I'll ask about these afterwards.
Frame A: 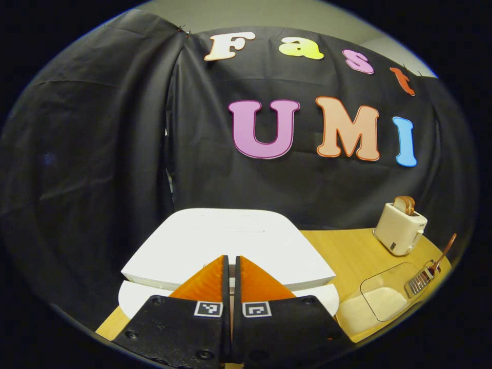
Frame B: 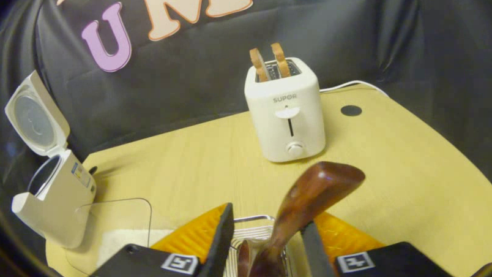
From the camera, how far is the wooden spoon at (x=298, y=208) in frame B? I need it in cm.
Roughly 9.7 centimeters.
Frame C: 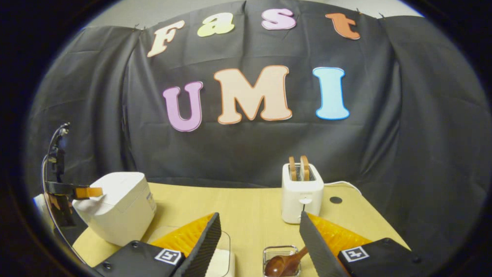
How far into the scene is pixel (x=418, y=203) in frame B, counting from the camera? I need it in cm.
Roughly 19.7 centimeters.
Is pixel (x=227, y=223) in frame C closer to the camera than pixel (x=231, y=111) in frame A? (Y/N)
Y.
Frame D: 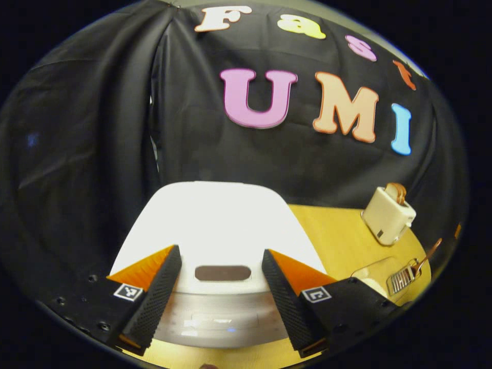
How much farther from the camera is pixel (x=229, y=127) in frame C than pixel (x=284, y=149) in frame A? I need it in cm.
14.1 centimeters.
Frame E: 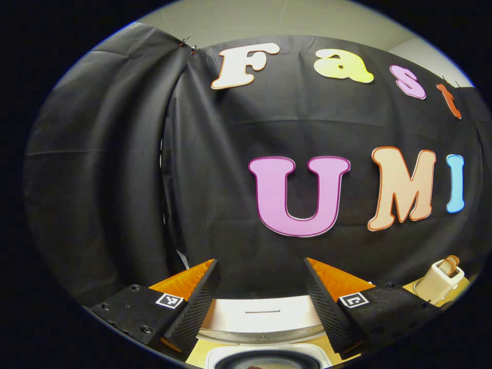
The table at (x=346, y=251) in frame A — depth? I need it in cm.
Roughly 47.0 centimeters.
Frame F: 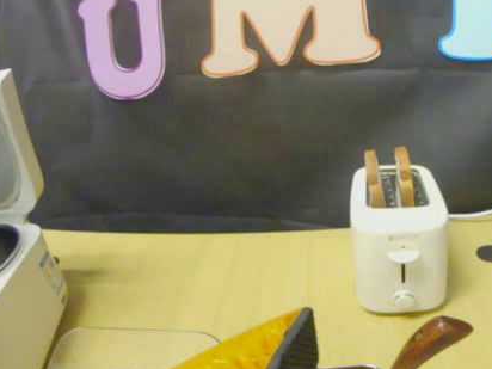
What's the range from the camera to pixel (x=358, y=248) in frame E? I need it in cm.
Roughly 45.3 centimeters.
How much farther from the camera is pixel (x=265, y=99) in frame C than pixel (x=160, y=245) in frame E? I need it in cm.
32.1 centimeters.
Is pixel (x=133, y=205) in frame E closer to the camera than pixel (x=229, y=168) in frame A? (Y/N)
Y.
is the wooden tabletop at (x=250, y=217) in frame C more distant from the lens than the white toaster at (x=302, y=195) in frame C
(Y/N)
Y.
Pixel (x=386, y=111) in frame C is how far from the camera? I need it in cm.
Roughly 63.0 centimeters.
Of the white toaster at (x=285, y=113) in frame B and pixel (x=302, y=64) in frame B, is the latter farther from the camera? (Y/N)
Y.
